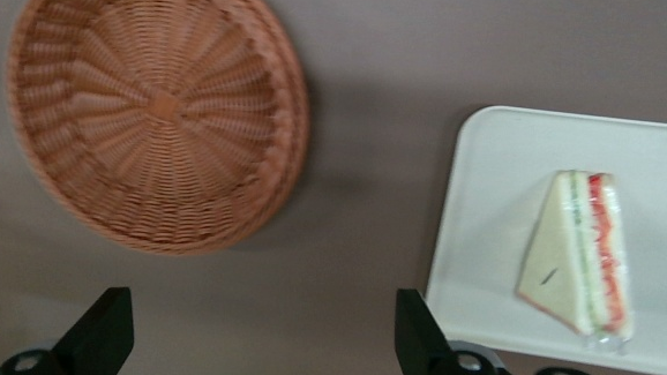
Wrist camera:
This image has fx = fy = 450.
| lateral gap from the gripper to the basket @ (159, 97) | Left: 12.7 centimetres |
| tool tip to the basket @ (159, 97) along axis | 29.8 centimetres |
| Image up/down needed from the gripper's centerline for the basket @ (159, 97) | Up |
